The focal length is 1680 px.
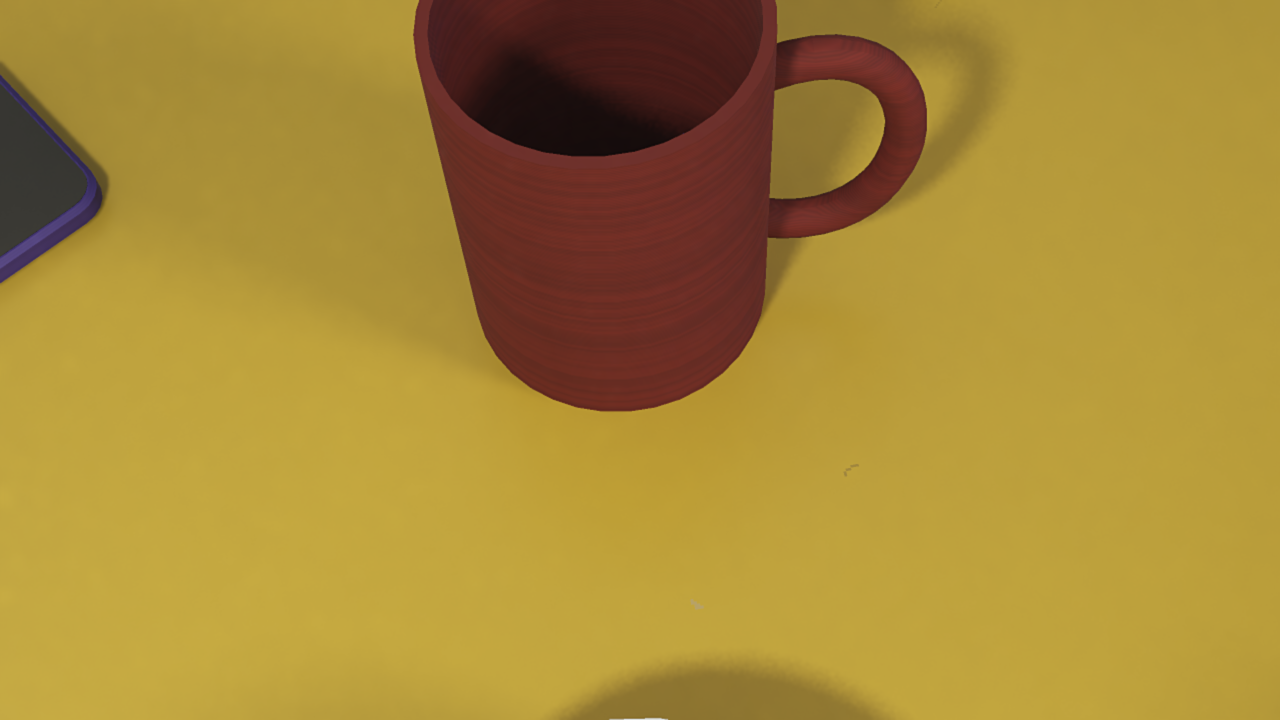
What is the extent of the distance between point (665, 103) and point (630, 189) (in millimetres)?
94

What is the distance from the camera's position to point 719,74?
1.333 feet

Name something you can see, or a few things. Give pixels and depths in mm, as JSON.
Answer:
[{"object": "mug", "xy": [650, 225], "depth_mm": 356}]

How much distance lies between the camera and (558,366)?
412 millimetres

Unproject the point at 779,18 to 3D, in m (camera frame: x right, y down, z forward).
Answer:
(0.040, -0.099, 0.488)

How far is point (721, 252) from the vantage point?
0.38 meters

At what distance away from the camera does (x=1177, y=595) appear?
397 mm

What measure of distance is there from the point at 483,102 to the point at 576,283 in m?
0.06

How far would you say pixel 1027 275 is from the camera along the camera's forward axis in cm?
44.2

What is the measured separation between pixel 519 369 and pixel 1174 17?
217 mm

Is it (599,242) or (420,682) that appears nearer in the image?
(599,242)

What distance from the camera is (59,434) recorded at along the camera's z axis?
0.43 m

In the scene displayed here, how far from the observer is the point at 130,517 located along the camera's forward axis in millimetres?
418

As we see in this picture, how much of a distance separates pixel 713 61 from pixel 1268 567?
0.18 m

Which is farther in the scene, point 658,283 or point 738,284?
point 738,284

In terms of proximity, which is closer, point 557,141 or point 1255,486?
point 1255,486

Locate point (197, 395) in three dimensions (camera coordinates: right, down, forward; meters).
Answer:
(-0.114, 0.009, 0.434)

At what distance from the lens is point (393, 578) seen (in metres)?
0.41
